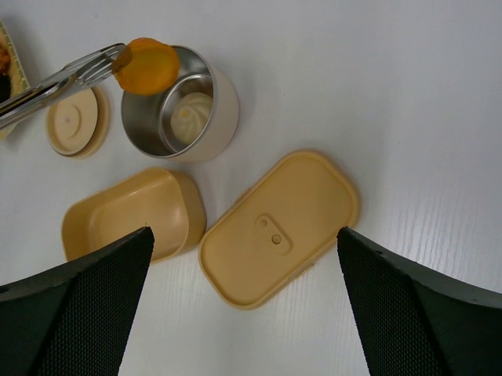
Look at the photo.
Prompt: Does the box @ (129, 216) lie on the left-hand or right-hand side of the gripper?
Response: left

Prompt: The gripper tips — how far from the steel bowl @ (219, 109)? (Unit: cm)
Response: around 17.7 cm

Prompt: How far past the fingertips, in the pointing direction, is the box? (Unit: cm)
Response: around 14.7 cm

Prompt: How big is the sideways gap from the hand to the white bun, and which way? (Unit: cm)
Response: left 5.7 cm

